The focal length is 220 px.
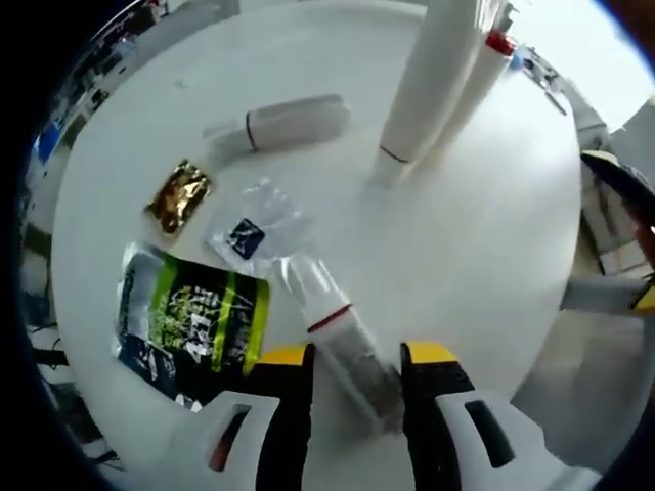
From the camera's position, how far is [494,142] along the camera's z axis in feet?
0.648

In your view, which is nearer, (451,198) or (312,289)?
(312,289)

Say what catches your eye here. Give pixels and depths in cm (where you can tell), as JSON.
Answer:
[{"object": "white tube", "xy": [435, 77], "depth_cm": 6.5}, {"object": "thin red ring", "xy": [331, 317]}, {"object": "white tabletop", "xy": [480, 236], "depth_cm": 15.7}, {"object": "small bottle", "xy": [338, 343], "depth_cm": 10.1}, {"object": "blue square", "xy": [251, 234], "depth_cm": 13.7}, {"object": "gold sachet", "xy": [179, 197], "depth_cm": 13.8}]

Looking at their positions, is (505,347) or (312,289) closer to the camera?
(312,289)

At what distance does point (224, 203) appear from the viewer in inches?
5.58

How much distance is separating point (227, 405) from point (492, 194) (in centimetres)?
24.3

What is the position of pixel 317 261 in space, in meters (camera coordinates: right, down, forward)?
(-0.020, 0.006, 0.138)

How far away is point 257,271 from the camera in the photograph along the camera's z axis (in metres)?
0.132

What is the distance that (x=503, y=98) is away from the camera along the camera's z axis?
25.0cm

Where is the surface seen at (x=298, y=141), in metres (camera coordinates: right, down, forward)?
(-0.042, -0.092, 0.162)

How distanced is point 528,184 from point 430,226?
0.174 meters

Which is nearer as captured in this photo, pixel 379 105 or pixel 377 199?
pixel 377 199

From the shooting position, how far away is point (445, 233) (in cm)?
15.4

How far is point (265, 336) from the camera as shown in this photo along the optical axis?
12.2 cm

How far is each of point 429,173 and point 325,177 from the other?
0.286 ft

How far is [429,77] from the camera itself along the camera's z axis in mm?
67

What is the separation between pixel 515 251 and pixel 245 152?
0.257 meters

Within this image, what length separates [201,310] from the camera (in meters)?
0.118
